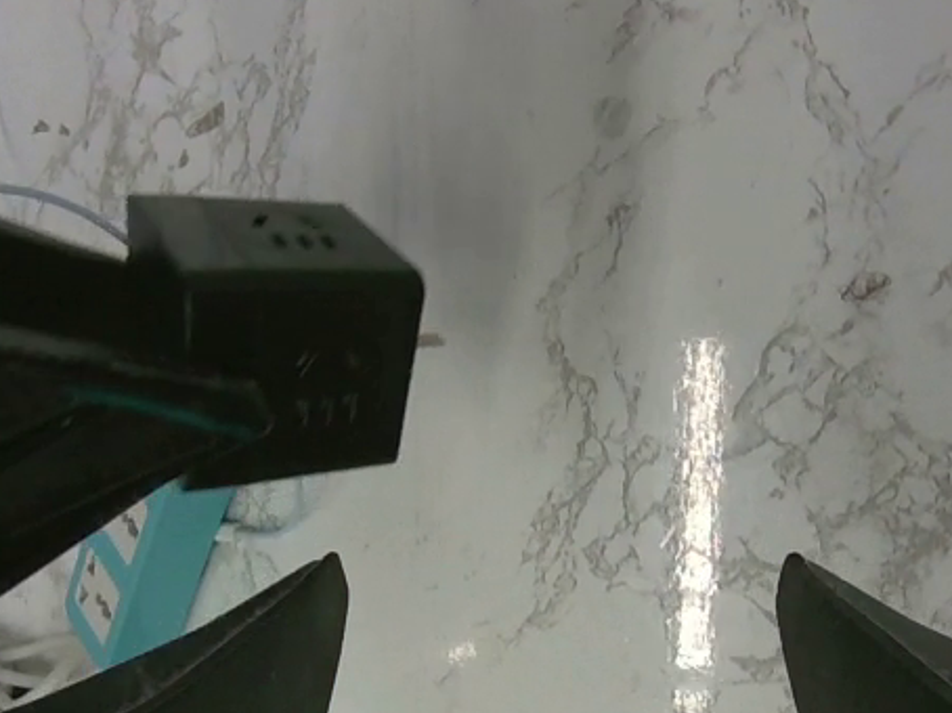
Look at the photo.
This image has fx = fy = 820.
Would denying that the black cube socket is to the right of the teal power strip be a mistake? Yes
Is it accurate to tell a viewer of this photo that the black cube socket sits on the right side of the teal power strip? Yes
Scanning upward from the bottom edge of the image, which of the teal power strip or the black cube socket do you hit last? The black cube socket
Which of the black cube socket or the teal power strip would a wiper moving upward from the image's bottom border reach sooner? The teal power strip
Would the black cube socket need a longer hook than the teal power strip to pull it in to the camera? No
